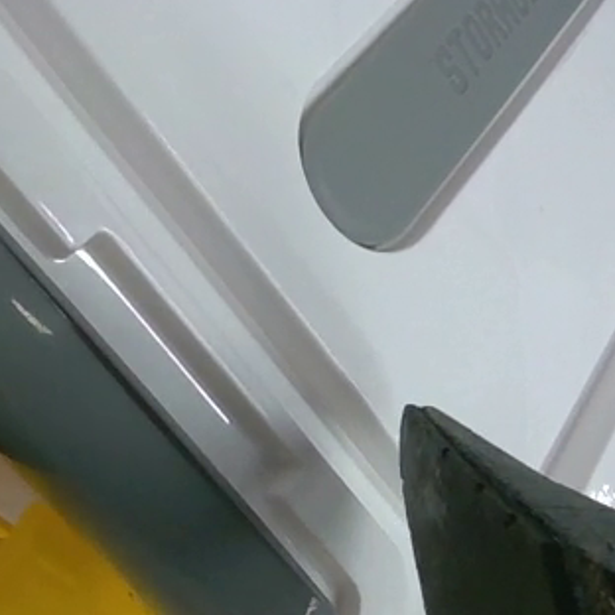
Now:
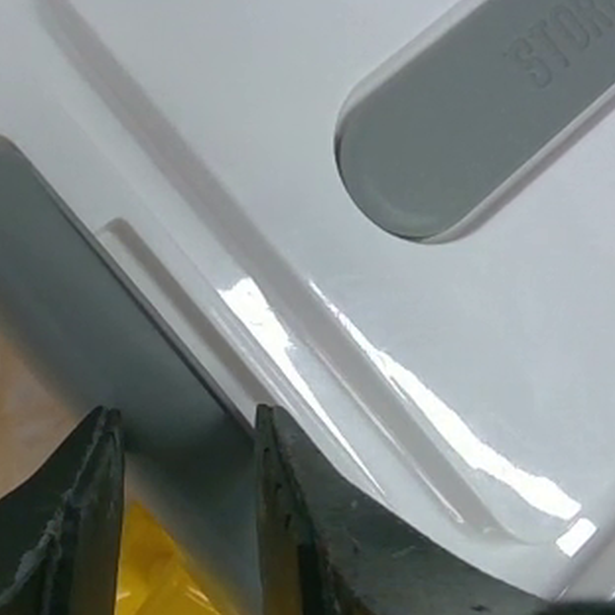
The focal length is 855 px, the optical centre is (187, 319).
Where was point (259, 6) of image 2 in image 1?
out of view
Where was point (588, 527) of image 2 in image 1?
hidden
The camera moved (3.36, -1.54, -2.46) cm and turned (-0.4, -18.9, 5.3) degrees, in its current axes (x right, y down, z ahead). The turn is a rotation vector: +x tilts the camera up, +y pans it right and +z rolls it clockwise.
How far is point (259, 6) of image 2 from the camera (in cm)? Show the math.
Match in image 1: out of view, so can't triangulate
Estimated depth ≈ 16.6 cm
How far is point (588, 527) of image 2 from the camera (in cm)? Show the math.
Match in image 1: hidden, so can't triangulate
Estimated depth ≈ 16.7 cm
